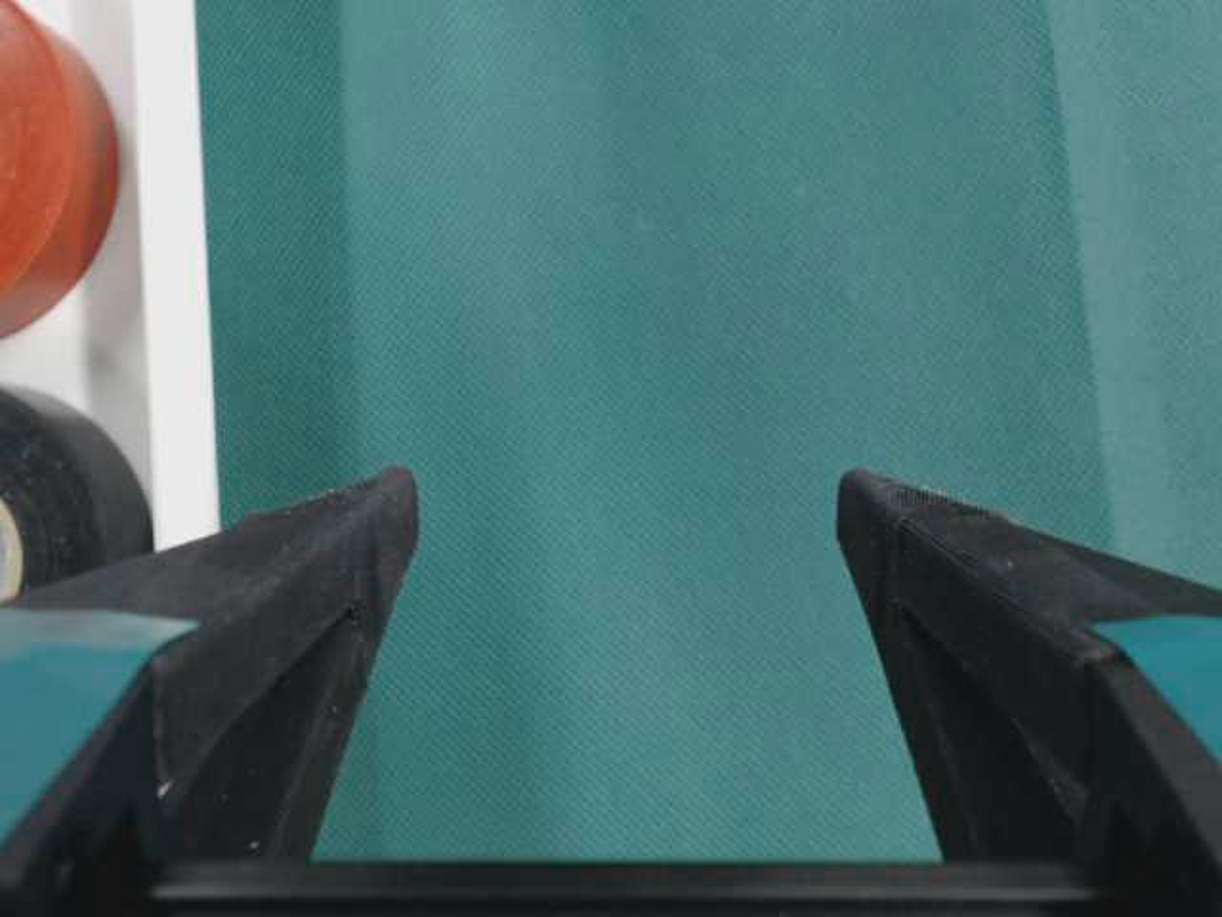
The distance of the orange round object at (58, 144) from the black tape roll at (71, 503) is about 7 cm.
